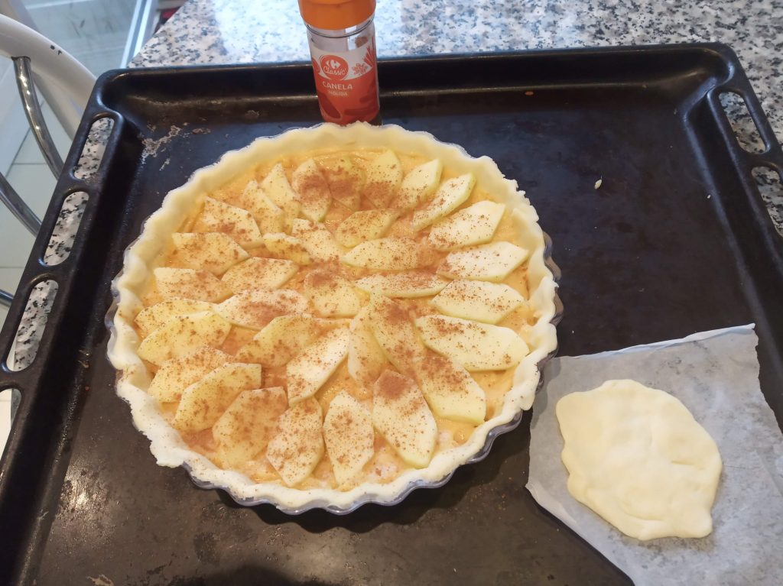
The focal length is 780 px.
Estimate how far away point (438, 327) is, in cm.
47.0
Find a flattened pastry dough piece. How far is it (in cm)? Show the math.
Position in the image: (640, 460)
Edge pixels: (569, 394), (712, 529)
Size in the image = sqrt((712 - 569)**2 + (529 - 394)**2) = 197 px
Physical size ~ 11.1 cm
Distance = focal length * physical size / size in the image = 780 * 11.1 / 197 = 43.9 cm
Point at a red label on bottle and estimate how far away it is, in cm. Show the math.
Position in the image: (347, 84)
Edge pixels: (341, 51), (352, 121)
Size in the image = sqrt((352 - 341)**2 + (121 - 51)**2) = 71 px
Physical size ~ 5.0 cm
Distance = focal length * physical size / size in the image = 780 * 5.0 / 71 = 54.9 cm
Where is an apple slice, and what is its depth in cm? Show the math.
Position in the image: (472, 342)
Edge pixels: (417, 325), (525, 355)
Size in the image = sqrt((525 - 417)**2 + (355 - 325)**2) = 112 px
Physical size ~ 6.7 cm
Distance = focal length * physical size / size in the image = 780 * 6.7 / 112 = 46.7 cm
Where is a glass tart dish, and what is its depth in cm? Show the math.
Position in the image: (333, 317)
Edge pixels: (118, 377), (553, 263)
Size in the image = sqrt((553 - 118)**2 + (377 - 263)**2) = 450 px
Physical size ~ 27.6 cm
Distance = focal length * physical size / size in the image = 780 * 27.6 / 450 = 47.8 cm
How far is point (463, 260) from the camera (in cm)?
49.9
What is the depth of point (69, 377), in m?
0.487
